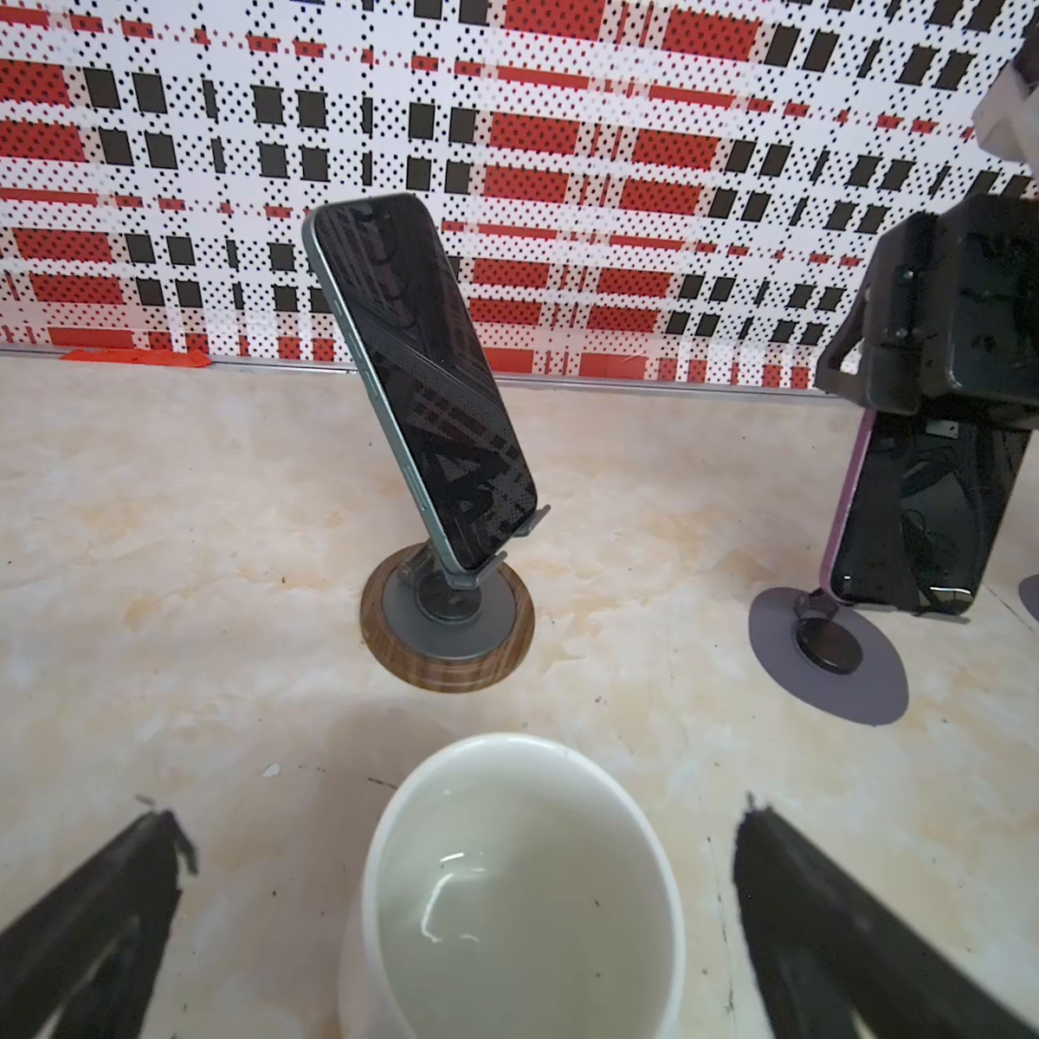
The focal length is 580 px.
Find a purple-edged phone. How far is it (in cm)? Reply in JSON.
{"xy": [919, 513], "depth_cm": 26.1}
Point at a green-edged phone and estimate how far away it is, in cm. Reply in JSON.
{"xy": [423, 378], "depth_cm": 24.1}
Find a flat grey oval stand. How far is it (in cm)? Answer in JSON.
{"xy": [824, 653], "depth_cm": 32.1}
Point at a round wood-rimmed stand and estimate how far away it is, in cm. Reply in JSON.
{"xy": [446, 630], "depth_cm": 29.6}
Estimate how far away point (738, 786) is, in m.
0.265
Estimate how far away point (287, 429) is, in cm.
42.4
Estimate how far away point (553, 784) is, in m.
0.173
